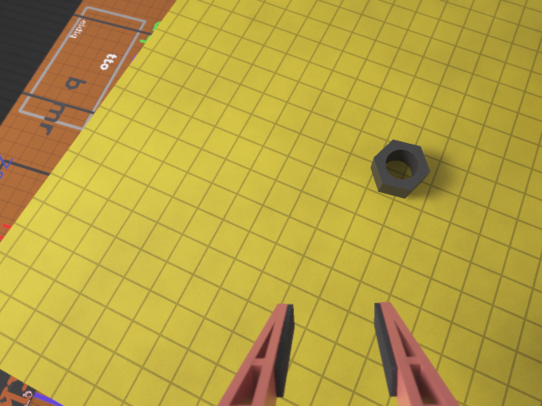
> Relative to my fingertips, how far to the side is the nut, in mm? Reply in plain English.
The sideways correction needed to align the end effector with the nut is 39 mm to the right.
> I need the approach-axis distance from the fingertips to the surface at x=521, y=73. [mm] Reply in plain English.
Projected onto the approach axis, the distance from the fingertips to the surface at x=521, y=73 comes to 128 mm.
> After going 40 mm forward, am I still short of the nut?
yes
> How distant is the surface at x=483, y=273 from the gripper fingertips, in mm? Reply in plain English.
Measured from the fingertips, the surface at x=483, y=273 is 101 mm away.
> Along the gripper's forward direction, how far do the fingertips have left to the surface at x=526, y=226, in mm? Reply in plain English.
The approach-axis offset between the TCP and the surface at x=526, y=226 is 78 mm.
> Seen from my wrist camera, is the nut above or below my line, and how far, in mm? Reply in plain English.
To bring the jaws onto the nut vertically in the wrist view, the gripper should travel 40 mm up.
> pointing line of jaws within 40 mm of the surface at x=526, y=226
no
